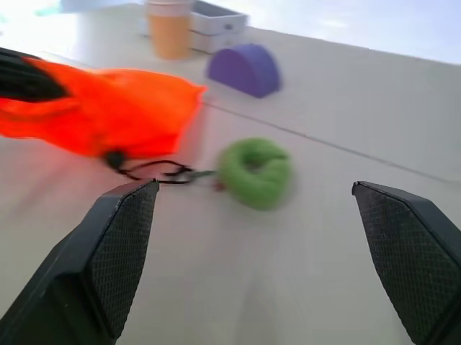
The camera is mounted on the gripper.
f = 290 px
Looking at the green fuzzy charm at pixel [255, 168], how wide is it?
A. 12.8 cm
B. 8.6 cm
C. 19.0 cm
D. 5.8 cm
D. 5.8 cm
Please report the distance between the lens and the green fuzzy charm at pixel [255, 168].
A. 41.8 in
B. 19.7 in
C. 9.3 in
C. 9.3 in
